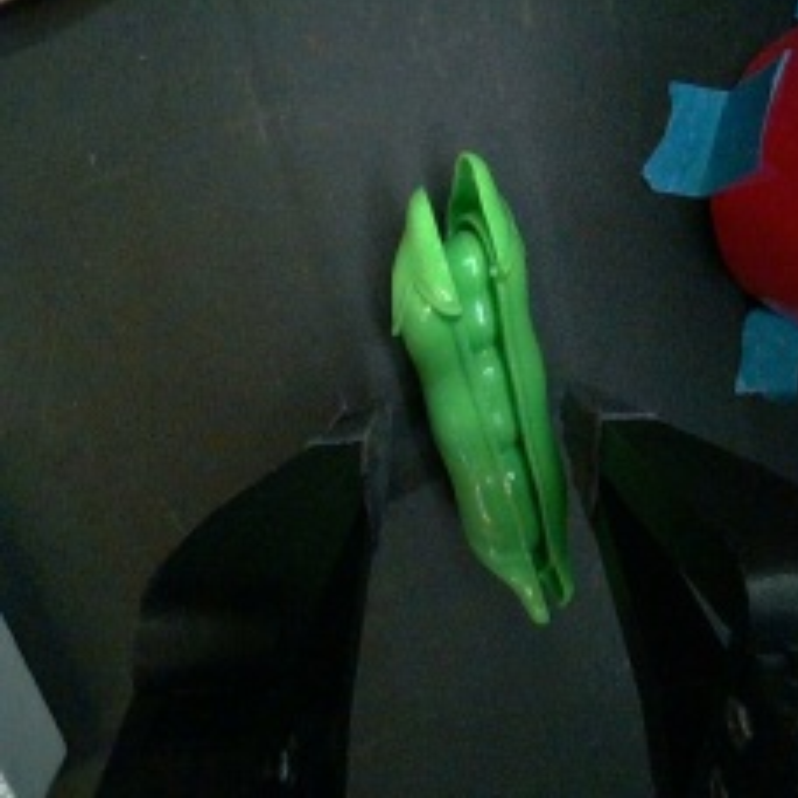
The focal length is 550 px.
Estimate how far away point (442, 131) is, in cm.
15.3
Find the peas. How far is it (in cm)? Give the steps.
Location: (467, 316)
Edge pixels: (424, 403), (544, 381)
Size in the image = sqrt((544 - 424)^2 + (403 - 381)^2) = 122 px
Physical size: about 3.2 cm
Distance = focal length * physical size / size in the image = 550 * 3.2 / 122 = 14.4 cm
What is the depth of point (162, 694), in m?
0.070
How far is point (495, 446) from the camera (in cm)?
14.1
